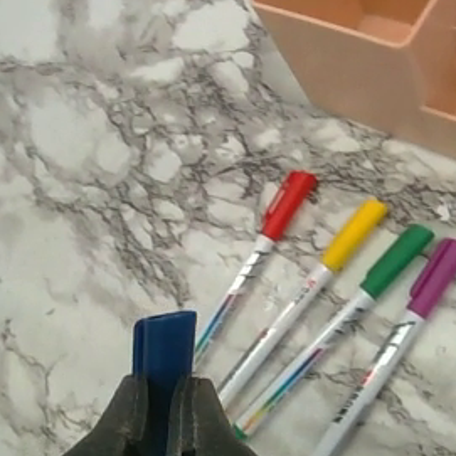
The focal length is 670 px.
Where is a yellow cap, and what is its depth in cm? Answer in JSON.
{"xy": [369, 216], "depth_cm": 33.1}
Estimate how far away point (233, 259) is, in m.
0.373
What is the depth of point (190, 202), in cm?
39.6
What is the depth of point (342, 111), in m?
0.360
